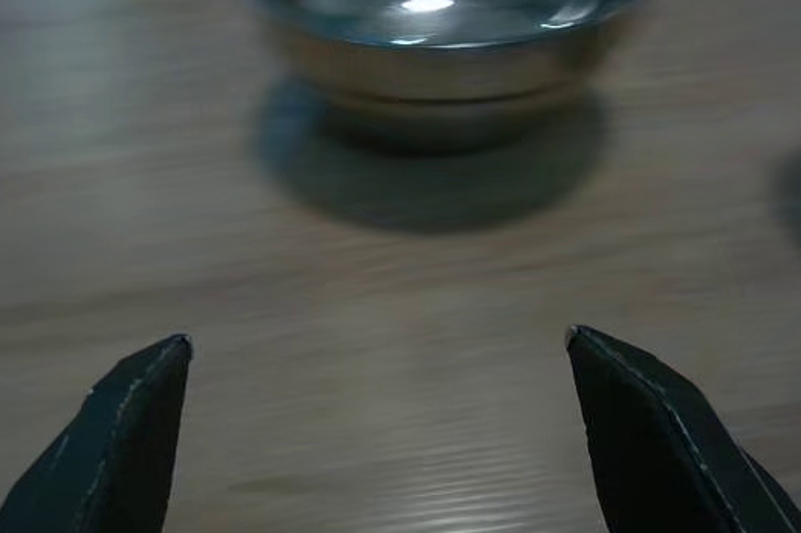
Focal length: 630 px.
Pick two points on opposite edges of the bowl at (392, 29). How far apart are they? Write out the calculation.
Physical size ≈ 12.8 cm
Edges: (268, 29), (621, 29)
Size in pixels = 621 − 268 = 353 px
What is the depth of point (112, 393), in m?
0.08
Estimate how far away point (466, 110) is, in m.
0.23
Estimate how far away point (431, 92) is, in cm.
21.8
